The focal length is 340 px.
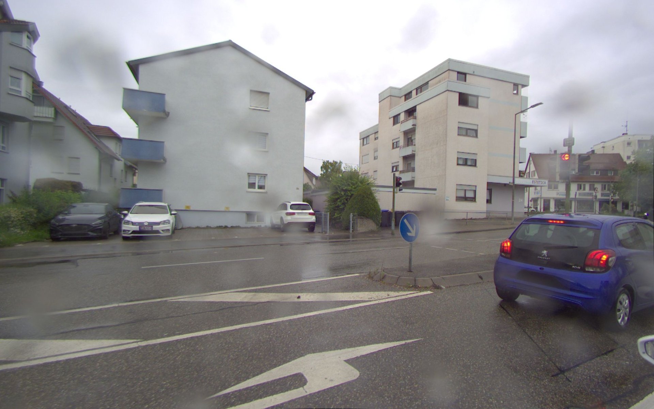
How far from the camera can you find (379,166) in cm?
4348

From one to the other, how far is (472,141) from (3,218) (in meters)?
33.8

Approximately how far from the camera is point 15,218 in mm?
12459

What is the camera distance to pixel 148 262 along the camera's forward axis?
12.6 meters

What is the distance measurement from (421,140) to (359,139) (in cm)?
2018

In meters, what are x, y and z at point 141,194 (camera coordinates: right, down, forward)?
(-10.50, -0.65, 18.74)

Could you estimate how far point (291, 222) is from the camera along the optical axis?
1804 cm

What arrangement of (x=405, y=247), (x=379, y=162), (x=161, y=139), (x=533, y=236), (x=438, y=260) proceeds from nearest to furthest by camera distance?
(x=533, y=236) < (x=405, y=247) < (x=438, y=260) < (x=161, y=139) < (x=379, y=162)

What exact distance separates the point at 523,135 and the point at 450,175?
1277cm

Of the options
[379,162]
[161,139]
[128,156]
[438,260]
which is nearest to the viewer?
[438,260]

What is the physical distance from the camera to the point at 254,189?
22.2m

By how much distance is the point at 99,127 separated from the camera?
37.8 m

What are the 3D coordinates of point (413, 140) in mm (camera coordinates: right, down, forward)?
(9077, -6937, 36438)

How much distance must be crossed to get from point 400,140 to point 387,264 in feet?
111

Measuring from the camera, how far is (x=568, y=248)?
15.0ft

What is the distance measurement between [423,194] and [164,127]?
1710 cm

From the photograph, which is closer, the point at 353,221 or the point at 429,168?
the point at 353,221

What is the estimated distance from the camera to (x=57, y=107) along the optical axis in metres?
31.0

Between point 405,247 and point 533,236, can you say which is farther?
point 405,247

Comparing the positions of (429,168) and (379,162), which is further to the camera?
(379,162)

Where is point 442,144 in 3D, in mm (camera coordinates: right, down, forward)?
(10788, -5789, 32066)

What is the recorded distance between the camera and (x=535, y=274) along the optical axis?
470 centimetres

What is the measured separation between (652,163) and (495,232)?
2960 inches
